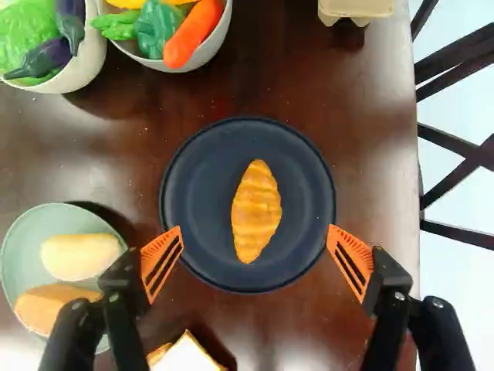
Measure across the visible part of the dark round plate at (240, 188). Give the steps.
Real span ≈ 25.6 cm
Opposite edges: (207, 127), (291, 281)
Span in the image = sqrt((291 - 207)^2 + (281 - 127)^2) = 175 px
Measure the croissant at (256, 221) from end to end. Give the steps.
Real span ≈ 13.6 cm
Opposite edges: (256, 159), (256, 257)
Span in the image = 257 - 159 = 98 px
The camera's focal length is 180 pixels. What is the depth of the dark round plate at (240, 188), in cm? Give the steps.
Distance = focal length * real span / span in the image = 180 * 25.6 / 175 = 26.3 cm
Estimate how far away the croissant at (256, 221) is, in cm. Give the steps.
Distance = focal length * real span / span in the image = 180 * 13.6 / 98 = 25.0 cm
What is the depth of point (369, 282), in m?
0.115
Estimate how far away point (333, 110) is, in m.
0.264
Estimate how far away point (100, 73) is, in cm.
27.6
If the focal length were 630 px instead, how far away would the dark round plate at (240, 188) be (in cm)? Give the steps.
Distance = focal length * real span / span in the image = 630 * 25.6 / 175 = 92.2 cm
